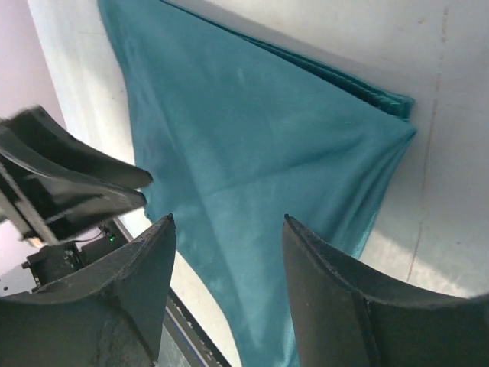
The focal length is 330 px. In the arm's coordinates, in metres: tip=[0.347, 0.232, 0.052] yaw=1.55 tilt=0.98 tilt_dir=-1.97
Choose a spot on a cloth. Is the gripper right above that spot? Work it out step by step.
Cloth: pixel (270, 138)
Going straight down, the gripper lands at: (290, 191)
Offset right in the image ≈ -0.016 m
Offset up in the image ≈ 0.026 m
Image right, in the arm's axes = (cos(yaw), sin(yaw)) = (cos(1.55), sin(1.55)) = (0.021, 1.000)
Image up, in the arm's axes = (-sin(yaw), cos(yaw)) = (-1.000, 0.021)
Move = offset right · image right + offset up · image up = -0.016 · (0.021, 1.000) + 0.026 · (-1.000, 0.021) = (-0.026, -0.015) m
Goal = tip + move = (0.347, 0.232) + (-0.026, -0.015) = (0.321, 0.217) m
Length of the move = √((-0.026)² + (-0.015)²) = 0.030 m
Lined up (within 0.02 m)? 0.030 ≥ 0.02, so no
